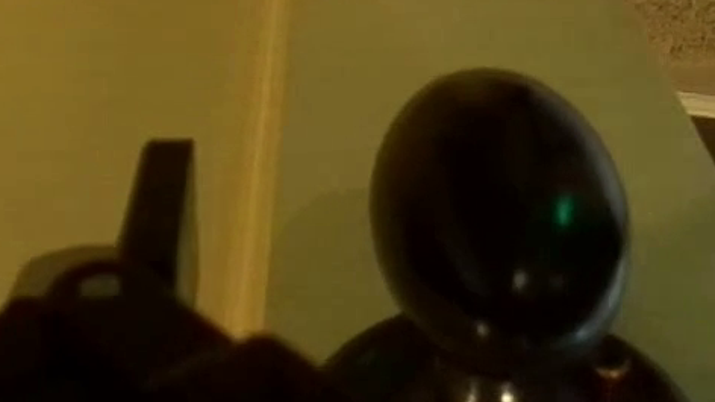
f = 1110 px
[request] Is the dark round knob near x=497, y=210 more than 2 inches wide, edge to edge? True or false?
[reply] False.
